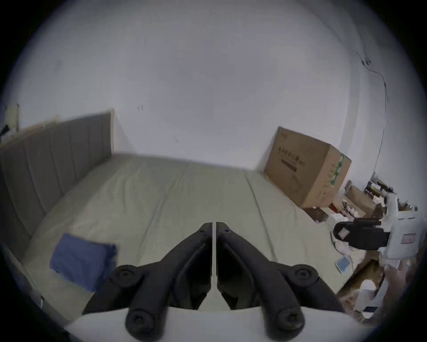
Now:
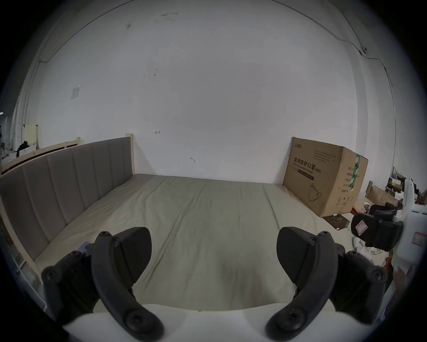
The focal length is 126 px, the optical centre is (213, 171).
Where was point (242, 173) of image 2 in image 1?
[225, 158]
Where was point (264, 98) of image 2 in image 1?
[255, 85]
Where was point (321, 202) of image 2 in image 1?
[302, 194]
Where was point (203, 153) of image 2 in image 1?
[187, 134]
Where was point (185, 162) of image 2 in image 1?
[167, 143]
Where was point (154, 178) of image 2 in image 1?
[134, 159]
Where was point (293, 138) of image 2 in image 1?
[279, 128]
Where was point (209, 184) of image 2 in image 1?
[191, 167]
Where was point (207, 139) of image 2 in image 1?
[191, 120]
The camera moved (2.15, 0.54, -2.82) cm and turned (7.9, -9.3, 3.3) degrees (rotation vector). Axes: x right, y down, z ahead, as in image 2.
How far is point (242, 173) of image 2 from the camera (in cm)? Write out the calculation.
Match in image 1: (225, 158)
Lens distortion: small
Without the rotation = (225, 158) rotated by (-7.9, 9.3, -3.3) degrees = (246, 174)
Shift in x = 246 − 242 = 4 px, too small to triangulate
Estimated depth ≈ 115.6 cm
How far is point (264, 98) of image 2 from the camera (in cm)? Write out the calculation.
Match in image 1: (255, 85)
Lens distortion: too large to triangulate
Estimated depth ≈ 95.0 cm
